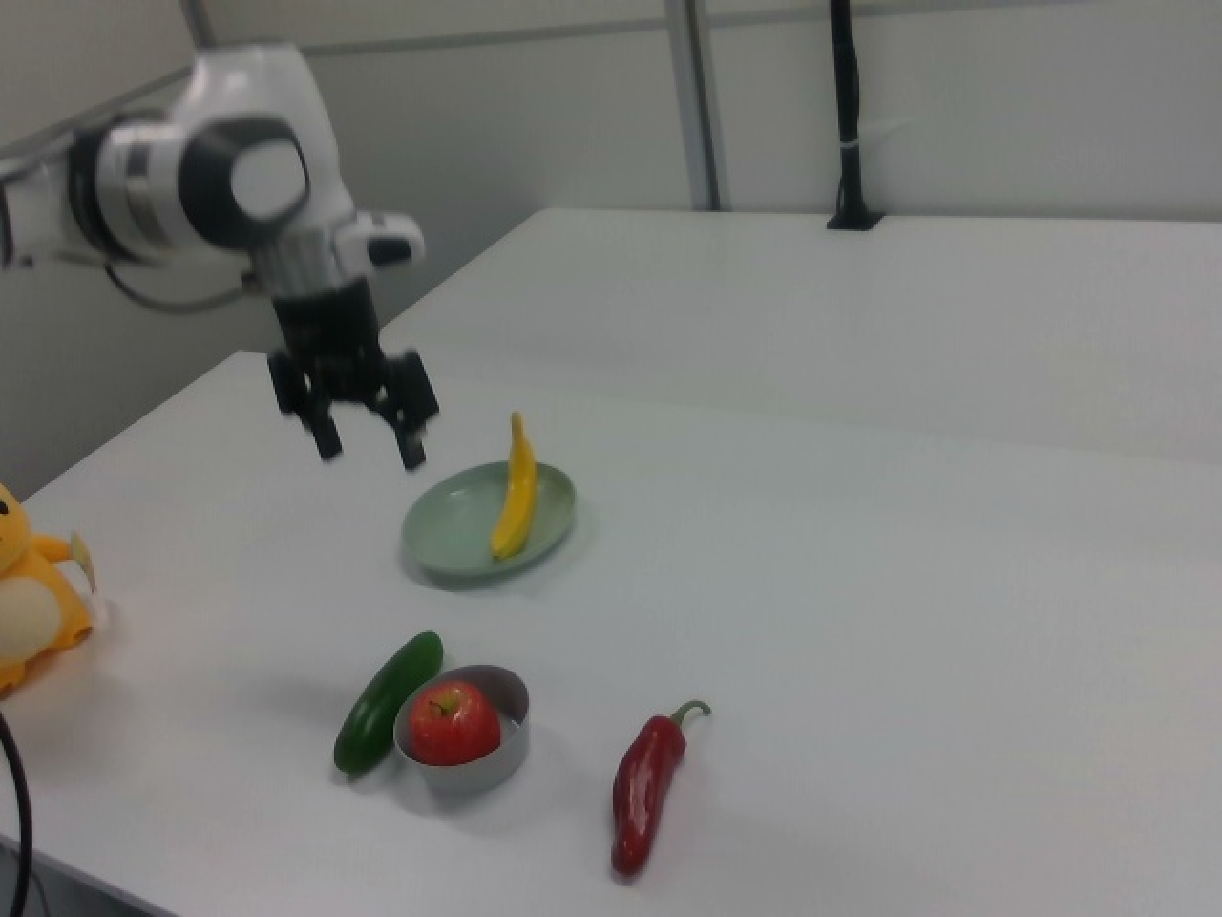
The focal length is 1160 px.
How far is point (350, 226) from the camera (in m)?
0.878
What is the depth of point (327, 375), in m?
0.945
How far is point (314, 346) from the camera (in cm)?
90.1
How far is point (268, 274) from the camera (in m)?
0.872
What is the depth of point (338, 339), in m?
0.901
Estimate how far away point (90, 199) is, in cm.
77.5
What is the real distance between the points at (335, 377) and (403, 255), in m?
0.122
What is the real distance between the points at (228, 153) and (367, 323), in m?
0.195
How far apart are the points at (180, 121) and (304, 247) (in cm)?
12.7
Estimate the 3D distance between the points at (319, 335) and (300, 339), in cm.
1.7
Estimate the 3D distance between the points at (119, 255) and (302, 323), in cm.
14.2
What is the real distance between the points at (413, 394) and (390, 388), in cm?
4.4
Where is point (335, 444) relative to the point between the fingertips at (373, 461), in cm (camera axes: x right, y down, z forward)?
-3.7, -1.5, 1.9
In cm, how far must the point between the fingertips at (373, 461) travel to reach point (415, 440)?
6.4
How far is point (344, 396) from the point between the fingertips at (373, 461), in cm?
7.0
